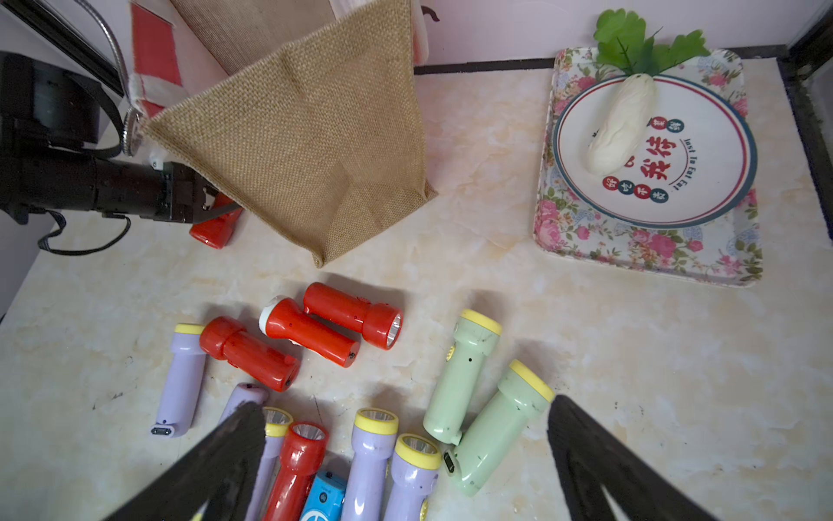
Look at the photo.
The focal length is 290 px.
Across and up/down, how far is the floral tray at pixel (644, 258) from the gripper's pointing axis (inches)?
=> 10.5 in to the right and 2.6 in down
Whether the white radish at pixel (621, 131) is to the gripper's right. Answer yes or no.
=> yes
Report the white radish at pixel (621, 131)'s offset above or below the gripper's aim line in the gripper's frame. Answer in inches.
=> 2.1 in up
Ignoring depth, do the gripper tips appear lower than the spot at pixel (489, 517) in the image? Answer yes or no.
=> no
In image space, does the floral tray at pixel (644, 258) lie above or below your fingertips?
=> above
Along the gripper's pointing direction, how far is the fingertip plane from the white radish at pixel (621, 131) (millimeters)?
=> roughly 287 mm
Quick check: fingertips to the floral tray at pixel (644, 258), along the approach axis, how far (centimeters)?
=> roughly 23.0 cm
